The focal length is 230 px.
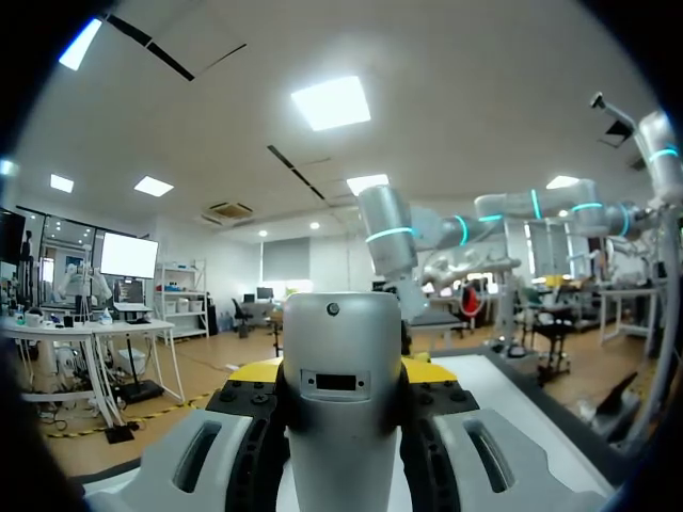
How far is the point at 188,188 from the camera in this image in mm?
2788

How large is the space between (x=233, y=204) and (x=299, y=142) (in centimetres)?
211.7

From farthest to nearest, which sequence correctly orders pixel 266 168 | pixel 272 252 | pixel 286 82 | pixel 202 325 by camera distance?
pixel 272 252 → pixel 202 325 → pixel 266 168 → pixel 286 82

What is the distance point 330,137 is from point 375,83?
2.837 ft

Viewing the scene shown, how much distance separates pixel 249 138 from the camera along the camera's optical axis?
2.03 meters

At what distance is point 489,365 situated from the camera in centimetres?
55.1

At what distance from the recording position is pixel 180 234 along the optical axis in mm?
3950

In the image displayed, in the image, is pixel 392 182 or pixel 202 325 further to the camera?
pixel 202 325

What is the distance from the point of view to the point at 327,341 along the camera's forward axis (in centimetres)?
7.5

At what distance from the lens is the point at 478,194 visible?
352.6 centimetres

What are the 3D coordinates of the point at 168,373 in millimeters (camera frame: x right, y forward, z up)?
(-2136, 1825, -1321)

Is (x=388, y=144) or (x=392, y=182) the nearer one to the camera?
(x=388, y=144)

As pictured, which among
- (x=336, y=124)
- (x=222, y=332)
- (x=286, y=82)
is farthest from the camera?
(x=222, y=332)

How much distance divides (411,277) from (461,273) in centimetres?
137.0

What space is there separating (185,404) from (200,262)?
3.84m

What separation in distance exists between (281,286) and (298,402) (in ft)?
18.64

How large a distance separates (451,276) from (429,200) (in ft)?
8.79

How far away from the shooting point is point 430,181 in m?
3.26

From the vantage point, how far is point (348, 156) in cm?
261.7

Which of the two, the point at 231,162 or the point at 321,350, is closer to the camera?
the point at 321,350

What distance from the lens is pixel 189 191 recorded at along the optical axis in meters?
2.89

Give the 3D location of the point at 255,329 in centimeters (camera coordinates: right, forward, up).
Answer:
(-224.8, 510.6, -162.0)

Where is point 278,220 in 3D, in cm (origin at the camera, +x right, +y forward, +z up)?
(-144.8, 456.2, 91.2)
